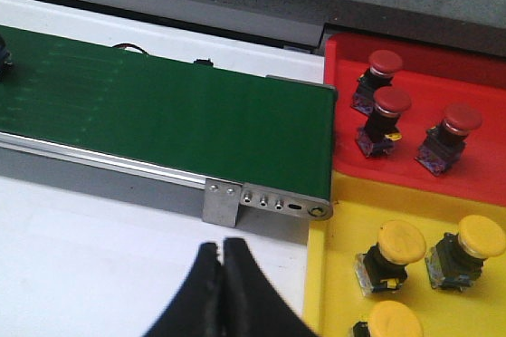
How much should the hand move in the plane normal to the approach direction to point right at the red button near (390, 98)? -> Right: 0.173 meters / down: 0.038 meters
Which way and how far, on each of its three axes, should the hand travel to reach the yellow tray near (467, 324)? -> Right: 0.213 meters / down: 0.206 meters / forward: 0.219 meters
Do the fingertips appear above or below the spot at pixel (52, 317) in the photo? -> Above
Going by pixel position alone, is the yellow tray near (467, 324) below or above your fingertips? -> Below
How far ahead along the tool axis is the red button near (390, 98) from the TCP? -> 0.357 meters
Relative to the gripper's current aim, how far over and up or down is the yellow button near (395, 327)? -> Right: 0.118 meters / down: 0.150 meters
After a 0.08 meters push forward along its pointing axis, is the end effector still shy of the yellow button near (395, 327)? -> Yes
